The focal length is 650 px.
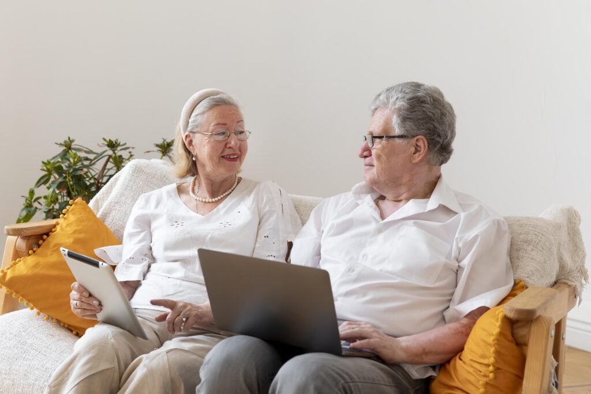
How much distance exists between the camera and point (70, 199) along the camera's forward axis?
10.7 ft

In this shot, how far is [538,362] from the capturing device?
1441 millimetres

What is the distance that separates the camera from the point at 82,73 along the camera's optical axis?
12.6ft

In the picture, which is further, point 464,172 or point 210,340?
point 464,172

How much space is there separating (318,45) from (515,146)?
4.44 feet

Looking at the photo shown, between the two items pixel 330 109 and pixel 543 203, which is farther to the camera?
pixel 330 109

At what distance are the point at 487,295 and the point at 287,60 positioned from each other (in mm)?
2662

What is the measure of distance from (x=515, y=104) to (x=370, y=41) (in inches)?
36.2

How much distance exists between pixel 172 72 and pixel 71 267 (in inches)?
91.4

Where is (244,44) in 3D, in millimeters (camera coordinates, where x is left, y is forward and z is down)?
(316, 4047, -942)

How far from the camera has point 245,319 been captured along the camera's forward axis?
1669 mm

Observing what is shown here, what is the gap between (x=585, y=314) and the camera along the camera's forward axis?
10.3 ft

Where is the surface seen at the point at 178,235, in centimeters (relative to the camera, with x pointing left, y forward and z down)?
(39, 215, 13)

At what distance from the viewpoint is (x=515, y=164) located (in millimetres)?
3195

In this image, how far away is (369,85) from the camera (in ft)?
12.2

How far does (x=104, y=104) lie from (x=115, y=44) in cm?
36

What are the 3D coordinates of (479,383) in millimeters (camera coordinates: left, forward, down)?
(-417, 1479, 423)

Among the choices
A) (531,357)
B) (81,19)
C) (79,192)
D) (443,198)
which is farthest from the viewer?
(81,19)

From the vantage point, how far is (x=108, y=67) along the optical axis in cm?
387

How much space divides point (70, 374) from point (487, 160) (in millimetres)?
2295

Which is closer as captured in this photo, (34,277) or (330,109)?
(34,277)

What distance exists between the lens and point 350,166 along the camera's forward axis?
3.85 m

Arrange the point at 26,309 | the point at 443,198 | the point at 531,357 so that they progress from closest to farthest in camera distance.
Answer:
the point at 531,357 < the point at 443,198 < the point at 26,309
